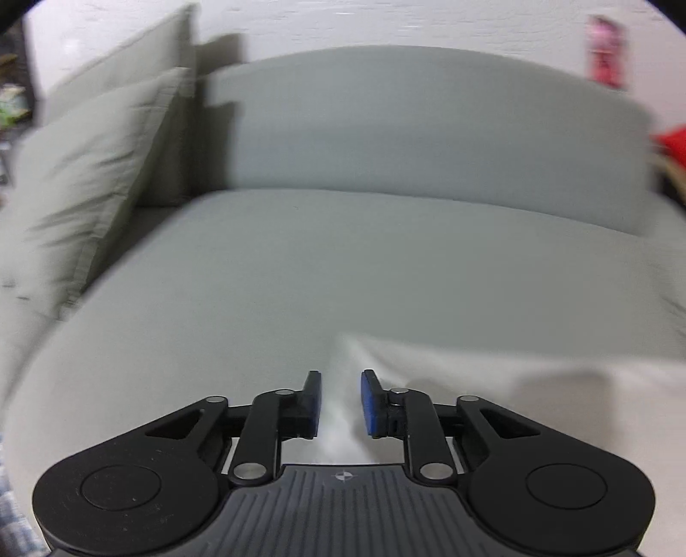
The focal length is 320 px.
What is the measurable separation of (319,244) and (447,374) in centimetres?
22.2

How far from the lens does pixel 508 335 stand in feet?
0.834

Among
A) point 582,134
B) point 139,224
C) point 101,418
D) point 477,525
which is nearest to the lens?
point 477,525

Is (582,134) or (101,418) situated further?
(582,134)

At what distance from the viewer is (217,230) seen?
43.5cm

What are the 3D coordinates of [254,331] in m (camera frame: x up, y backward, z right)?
(-0.027, -0.281, -0.084)

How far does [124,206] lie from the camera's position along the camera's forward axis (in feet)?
1.397

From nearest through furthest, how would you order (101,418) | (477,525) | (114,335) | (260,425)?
(477,525)
(260,425)
(101,418)
(114,335)

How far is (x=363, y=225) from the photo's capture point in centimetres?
40.5

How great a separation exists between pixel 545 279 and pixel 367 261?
20.2cm

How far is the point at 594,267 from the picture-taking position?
1.026ft

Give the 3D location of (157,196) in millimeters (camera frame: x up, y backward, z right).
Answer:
(219, -552, -389)

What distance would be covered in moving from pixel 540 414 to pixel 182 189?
698 millimetres

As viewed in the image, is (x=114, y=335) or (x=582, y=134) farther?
(x=582, y=134)

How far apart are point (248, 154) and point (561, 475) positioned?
2.073 ft

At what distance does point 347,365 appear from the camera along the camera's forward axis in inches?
9.58

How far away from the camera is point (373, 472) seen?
6.1 centimetres

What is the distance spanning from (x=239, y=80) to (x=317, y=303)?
0.513m

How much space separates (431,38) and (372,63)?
16.1 centimetres

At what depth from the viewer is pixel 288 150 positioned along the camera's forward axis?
52.0 cm

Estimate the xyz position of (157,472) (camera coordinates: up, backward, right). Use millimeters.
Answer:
(-37, -53, -40)

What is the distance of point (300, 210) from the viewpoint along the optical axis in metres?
0.453

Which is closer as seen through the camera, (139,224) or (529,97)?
(529,97)
